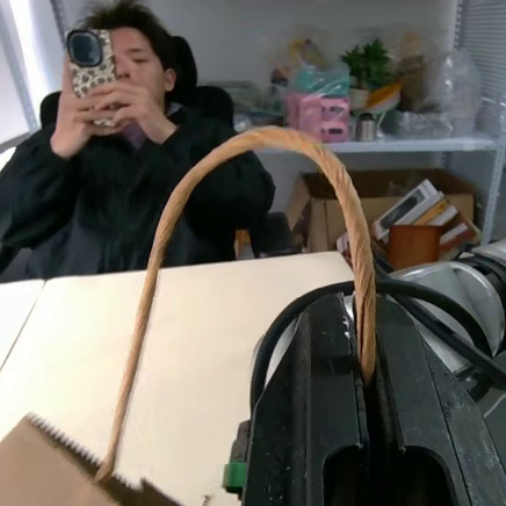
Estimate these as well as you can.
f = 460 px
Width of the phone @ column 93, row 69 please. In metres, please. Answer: roughly 0.078 metres
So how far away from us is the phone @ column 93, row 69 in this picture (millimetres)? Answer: roughly 793 millimetres
